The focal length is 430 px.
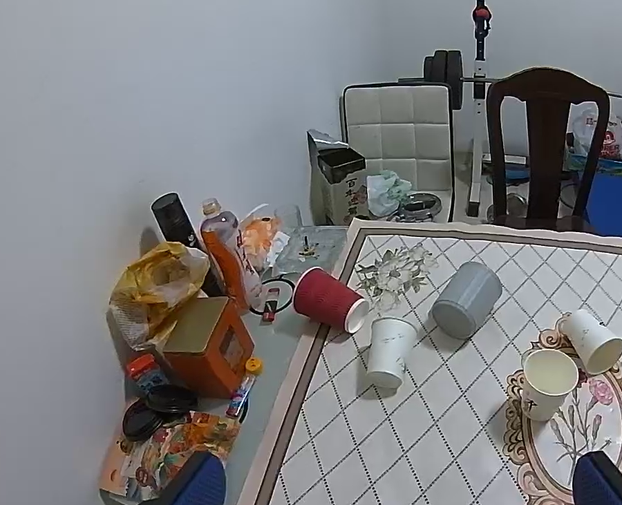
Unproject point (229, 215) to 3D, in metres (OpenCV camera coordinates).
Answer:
(-0.141, -0.066, 0.730)

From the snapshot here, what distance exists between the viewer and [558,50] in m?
1.90

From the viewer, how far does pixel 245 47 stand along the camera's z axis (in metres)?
0.97

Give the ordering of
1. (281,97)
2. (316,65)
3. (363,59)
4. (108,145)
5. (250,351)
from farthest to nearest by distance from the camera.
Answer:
1. (363,59)
2. (316,65)
3. (281,97)
4. (250,351)
5. (108,145)

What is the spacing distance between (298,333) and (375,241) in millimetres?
275

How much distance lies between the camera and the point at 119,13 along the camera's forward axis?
59.9cm

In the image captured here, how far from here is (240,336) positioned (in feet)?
2.26

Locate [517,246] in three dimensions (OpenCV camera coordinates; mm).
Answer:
(412, -23, 786)

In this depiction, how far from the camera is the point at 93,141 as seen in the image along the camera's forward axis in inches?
23.87

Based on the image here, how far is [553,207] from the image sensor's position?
1.32 m

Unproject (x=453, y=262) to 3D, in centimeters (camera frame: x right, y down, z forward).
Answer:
(27.2, 1.5, 78.5)

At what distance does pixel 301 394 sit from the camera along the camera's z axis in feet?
2.07

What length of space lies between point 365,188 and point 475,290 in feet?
2.57

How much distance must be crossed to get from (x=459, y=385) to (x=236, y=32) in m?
0.91

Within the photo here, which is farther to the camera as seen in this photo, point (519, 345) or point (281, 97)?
point (281, 97)

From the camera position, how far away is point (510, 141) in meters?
2.37

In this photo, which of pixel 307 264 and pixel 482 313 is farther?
pixel 307 264

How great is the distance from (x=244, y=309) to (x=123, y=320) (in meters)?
0.25

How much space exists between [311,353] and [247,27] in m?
0.80

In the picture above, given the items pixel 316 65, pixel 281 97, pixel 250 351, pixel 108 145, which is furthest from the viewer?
pixel 316 65

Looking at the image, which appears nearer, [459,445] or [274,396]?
[459,445]

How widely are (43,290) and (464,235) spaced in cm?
78.1

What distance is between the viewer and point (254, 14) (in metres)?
0.98
